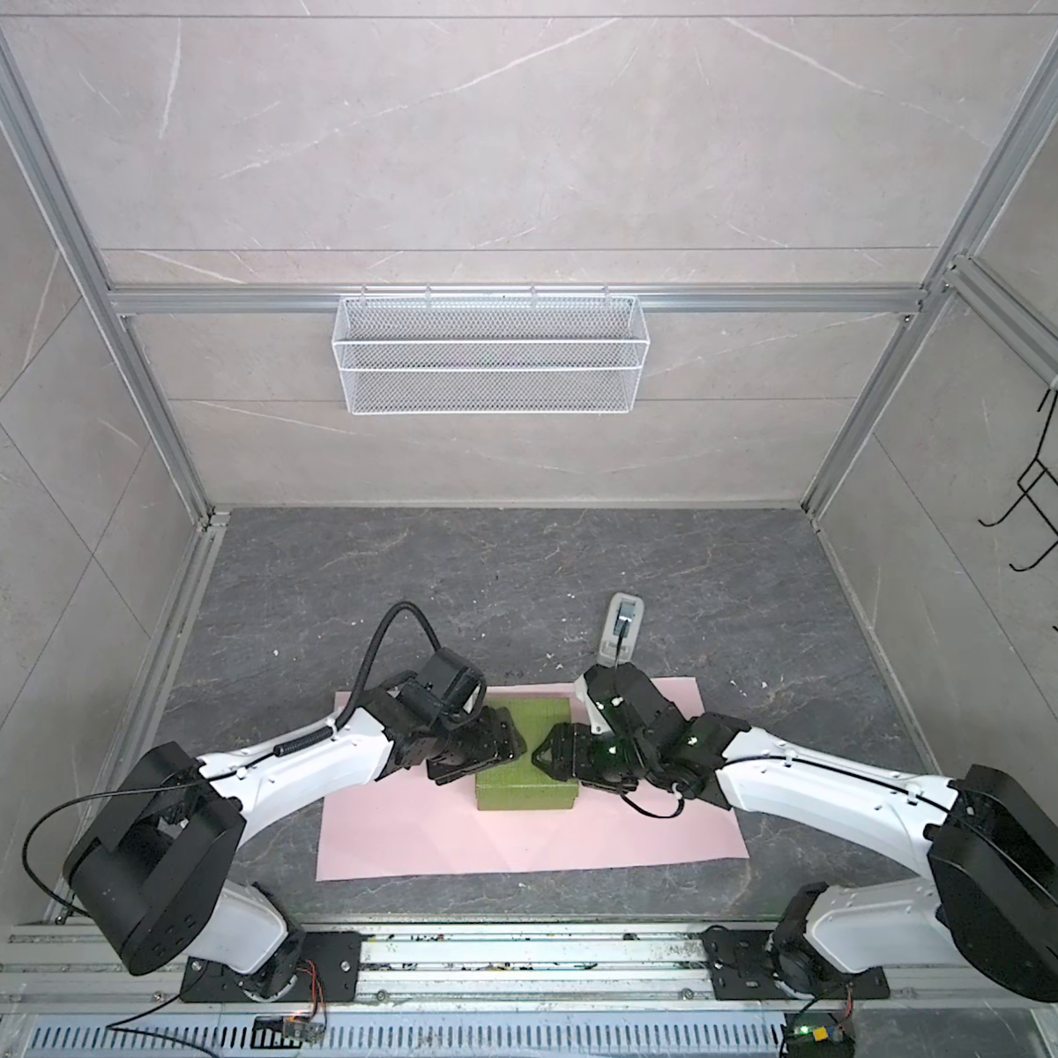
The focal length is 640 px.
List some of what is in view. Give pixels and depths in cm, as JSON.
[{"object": "white wire mesh basket", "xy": [412, 362], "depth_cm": 95.5}]
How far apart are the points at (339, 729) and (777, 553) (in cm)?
91.1
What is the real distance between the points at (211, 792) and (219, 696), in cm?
55.9
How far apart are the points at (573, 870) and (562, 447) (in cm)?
69.3
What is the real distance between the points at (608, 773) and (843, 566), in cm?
75.1
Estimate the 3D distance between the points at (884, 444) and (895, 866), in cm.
66.0
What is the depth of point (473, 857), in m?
0.836
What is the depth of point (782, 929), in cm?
66.9
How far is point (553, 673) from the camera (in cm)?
100.6
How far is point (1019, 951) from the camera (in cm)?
42.1
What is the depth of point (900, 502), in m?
1.038
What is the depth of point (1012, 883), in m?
0.423
